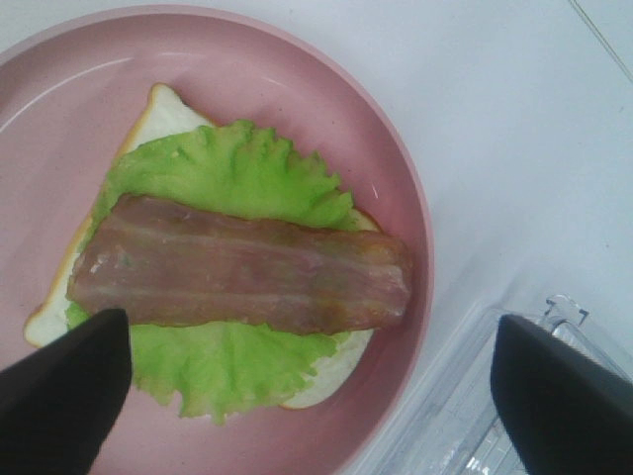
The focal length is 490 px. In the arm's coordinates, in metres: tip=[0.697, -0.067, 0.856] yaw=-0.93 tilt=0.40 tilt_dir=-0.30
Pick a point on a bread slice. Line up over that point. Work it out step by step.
Bread slice: pixel (165, 116)
Spot straight below the gripper: (248, 275)
Error right in the image ≈ -0.028 m
Error up in the image ≈ 0.061 m
Image right, in the arm's axes = (cos(yaw), sin(yaw)) = (cos(-0.93), sin(-0.93)) = (0.598, -0.802)
Image up, in the arm's axes = (-sin(yaw), cos(yaw)) = (0.802, 0.598)
Move = error right * image right + error up * image up = -0.028 * (0.598, -0.802) + 0.061 * (0.802, 0.598) = (0.032, 0.059) m
Target = tip + move = (0.697, -0.067) + (0.032, 0.059) = (0.729, -0.008) m
Distance to move = sqrt(0.032^2 + 0.059^2) = 0.067 m
Lined up to begin with (within 0.02 m)? 0.067 >= 0.02, so no
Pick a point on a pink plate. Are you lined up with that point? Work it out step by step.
Pink plate: pixel (75, 81)
Spot straight below the gripper: (248, 275)
Error right in the image ≈ -0.059 m
Error up in the image ≈ 0.073 m
Image right, in the arm's axes = (cos(yaw), sin(yaw)) = (cos(-0.93), sin(-0.93)) = (0.598, -0.802)
Image up, in the arm's axes = (-sin(yaw), cos(yaw)) = (0.802, 0.598)
Move = error right * image right + error up * image up = -0.059 * (0.598, -0.802) + 0.073 * (0.802, 0.598) = (0.023, 0.091) m
Target = tip + move = (0.697, -0.067) + (0.023, 0.091) = (0.720, 0.024) m
Distance to move = sqrt(0.023^2 + 0.091^2) = 0.094 m
Lined up (within 0.02 m)? 0.094 >= 0.02, so no
